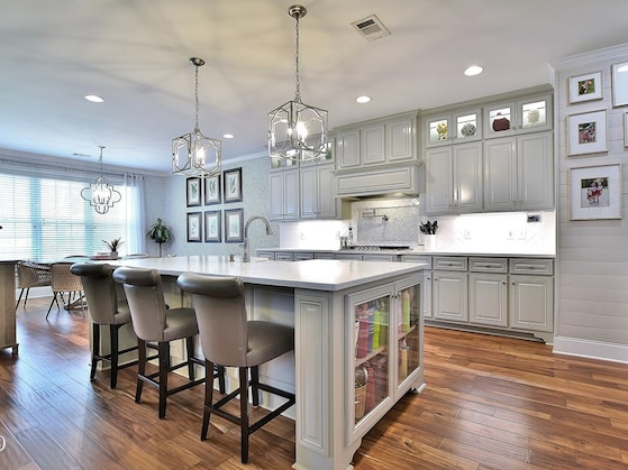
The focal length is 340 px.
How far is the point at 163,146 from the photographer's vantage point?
576 centimetres

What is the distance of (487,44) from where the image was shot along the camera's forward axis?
2.67 metres

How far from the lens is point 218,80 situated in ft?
10.9

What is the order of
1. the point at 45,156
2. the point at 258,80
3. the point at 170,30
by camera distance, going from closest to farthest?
the point at 170,30 < the point at 258,80 < the point at 45,156

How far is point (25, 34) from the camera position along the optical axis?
8.37 ft

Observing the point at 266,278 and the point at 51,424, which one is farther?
the point at 51,424

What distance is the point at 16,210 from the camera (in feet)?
20.2

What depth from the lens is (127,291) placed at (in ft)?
7.05

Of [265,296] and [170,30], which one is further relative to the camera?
[170,30]

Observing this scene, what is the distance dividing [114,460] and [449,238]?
391 cm

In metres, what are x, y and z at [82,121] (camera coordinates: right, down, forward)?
(-2.99, -1.47, 4.52)

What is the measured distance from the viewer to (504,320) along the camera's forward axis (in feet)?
11.4

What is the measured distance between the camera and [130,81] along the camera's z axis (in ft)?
11.0

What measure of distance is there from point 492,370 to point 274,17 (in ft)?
10.2

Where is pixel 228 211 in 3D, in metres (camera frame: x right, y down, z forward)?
(-1.71, -0.48, 6.92)

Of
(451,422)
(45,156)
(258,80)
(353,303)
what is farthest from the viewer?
(45,156)

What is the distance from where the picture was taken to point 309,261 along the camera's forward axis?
2600 mm

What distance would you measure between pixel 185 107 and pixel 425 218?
10.7 ft

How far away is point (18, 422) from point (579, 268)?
169 inches

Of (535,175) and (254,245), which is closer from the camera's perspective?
(535,175)

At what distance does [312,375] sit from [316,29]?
233cm

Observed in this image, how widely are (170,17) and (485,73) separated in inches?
108

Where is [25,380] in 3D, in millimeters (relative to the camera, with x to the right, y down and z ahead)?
(-2244, 1137, 2737)
